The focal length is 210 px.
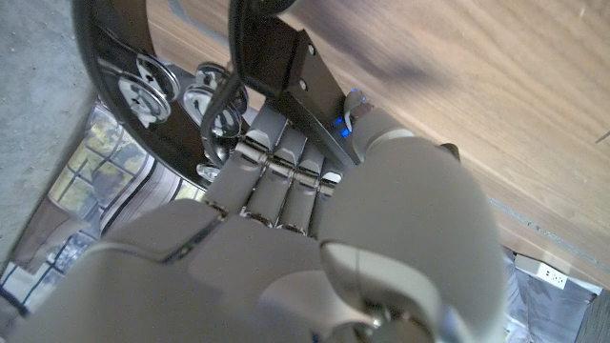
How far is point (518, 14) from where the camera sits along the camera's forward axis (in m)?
0.110

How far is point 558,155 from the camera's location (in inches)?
7.65

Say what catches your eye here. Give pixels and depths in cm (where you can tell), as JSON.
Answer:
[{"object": "tambourine", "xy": [143, 95]}, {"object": "table", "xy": [496, 86], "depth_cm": 15.5}]

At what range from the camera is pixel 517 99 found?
6.21 inches

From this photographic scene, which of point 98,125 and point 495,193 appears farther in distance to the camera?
point 98,125

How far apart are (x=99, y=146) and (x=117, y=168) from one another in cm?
5.5

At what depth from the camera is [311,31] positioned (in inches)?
7.40

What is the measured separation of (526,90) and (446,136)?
0.102 meters

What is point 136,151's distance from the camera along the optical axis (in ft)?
1.506

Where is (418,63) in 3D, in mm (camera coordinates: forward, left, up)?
(167, -87, 84)

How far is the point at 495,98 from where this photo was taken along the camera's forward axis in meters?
0.166

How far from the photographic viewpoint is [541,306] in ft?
2.485

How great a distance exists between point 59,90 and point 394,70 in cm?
59.4

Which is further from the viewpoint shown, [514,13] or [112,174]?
[112,174]

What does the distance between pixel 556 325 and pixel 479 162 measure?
97.2 cm

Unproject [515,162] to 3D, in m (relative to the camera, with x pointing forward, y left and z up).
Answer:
(0.235, -0.230, 0.017)

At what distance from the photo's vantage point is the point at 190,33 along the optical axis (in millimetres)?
299

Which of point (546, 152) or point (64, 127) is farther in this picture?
point (64, 127)
